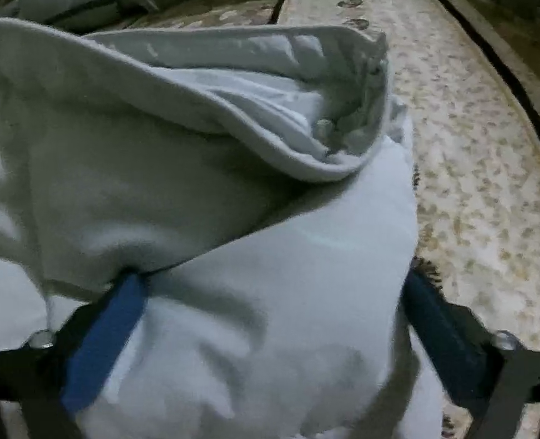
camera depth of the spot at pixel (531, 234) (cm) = 19.5
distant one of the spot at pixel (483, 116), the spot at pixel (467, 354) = spot at pixel (483, 116)
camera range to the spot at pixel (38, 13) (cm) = 74.3
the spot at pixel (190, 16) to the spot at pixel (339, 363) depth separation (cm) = 50.9
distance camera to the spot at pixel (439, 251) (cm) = 21.5
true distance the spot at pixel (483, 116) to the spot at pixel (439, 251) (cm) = 15.8
